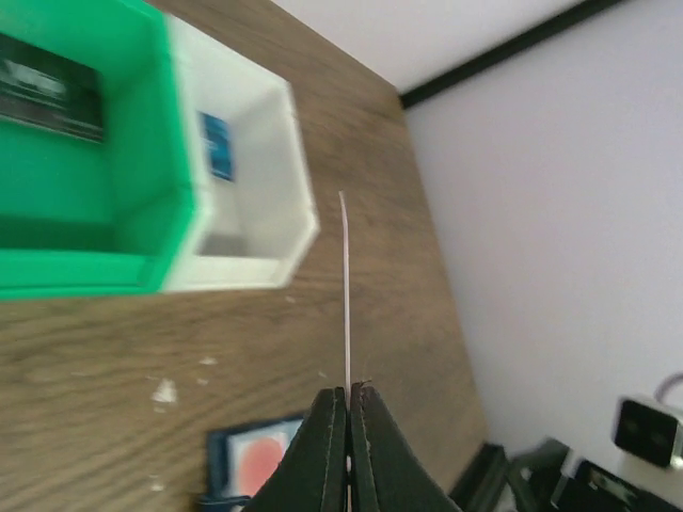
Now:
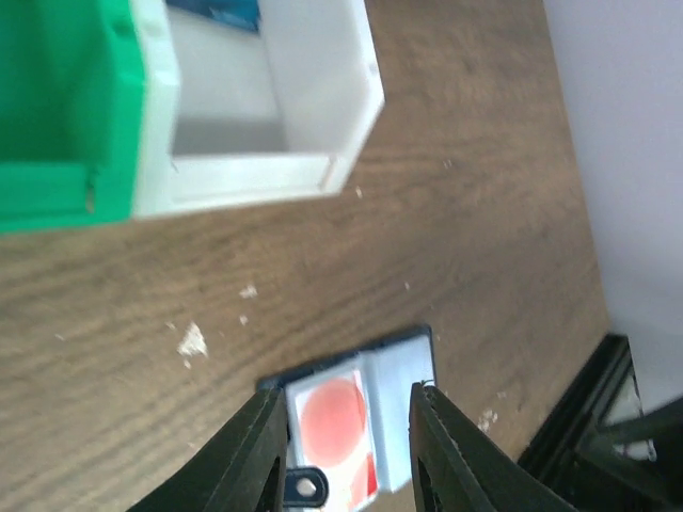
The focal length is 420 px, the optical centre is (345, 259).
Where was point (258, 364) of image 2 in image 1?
[209, 419]
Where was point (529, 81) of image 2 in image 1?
[415, 235]
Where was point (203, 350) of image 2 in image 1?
[171, 400]
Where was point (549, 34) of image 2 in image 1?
[428, 204]
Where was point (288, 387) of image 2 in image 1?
[231, 438]
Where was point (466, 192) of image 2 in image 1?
[368, 309]
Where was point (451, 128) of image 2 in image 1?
[358, 262]
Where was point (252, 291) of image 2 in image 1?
[210, 361]
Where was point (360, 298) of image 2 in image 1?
[287, 378]
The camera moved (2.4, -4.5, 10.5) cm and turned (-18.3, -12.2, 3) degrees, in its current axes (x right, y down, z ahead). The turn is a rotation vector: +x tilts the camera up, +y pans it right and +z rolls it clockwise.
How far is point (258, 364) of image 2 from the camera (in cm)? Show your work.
Match in image 1: (209, 419)
Lens distortion: small
Corrected for the turn = (209, 419) rotated by (18.3, 12.2, -3) degrees = (313, 278)
Disparity in y = 278 - 364 = -86 px
Pixels from centre = 278 - 259 = 19 px
Depth = (focal length · move down - pixels from centre · move ahead) / disparity = (420 · (-4.5) - 19 · 10.5) / (-86) = (-1890 - 199.5) / (-86) = -2089.5 / (-86) = 24.3 cm
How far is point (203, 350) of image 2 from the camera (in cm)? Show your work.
Match in image 1: (171, 400)
Lens distortion: small
Corrected for the turn = (171, 400) rotated by (18.3, 12.2, -3) degrees = (279, 262)
Disparity in y = 262 - 350 = -88 px
Pixels from centre = 262 - 259 = 3 px
Depth = (focal length · move down - pixels from centre · move ahead) / disparity = (420 · (-4.5) - 3 · 10.5) / (-88) = (-1890 - 31.5) / (-88) = -1921.5 / (-88) = 21.8 cm
